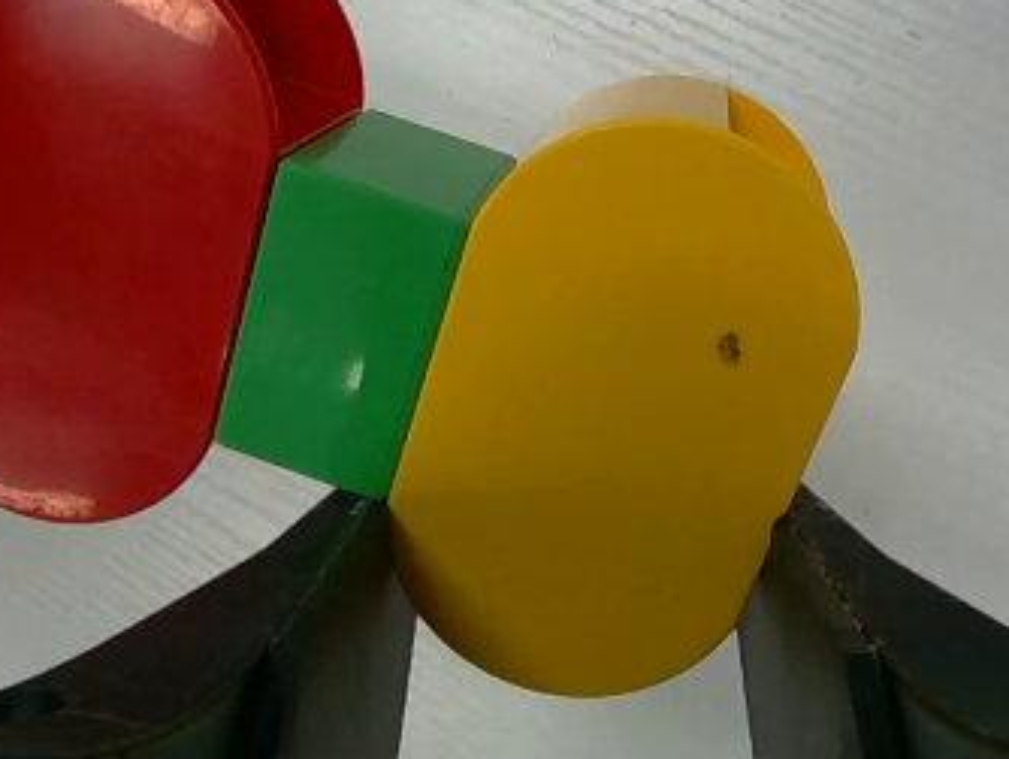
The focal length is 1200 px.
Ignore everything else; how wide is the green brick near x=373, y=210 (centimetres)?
1.8 cm
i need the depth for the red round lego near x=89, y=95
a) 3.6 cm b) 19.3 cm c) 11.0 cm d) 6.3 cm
c)
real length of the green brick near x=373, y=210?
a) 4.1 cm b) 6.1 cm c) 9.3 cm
a)
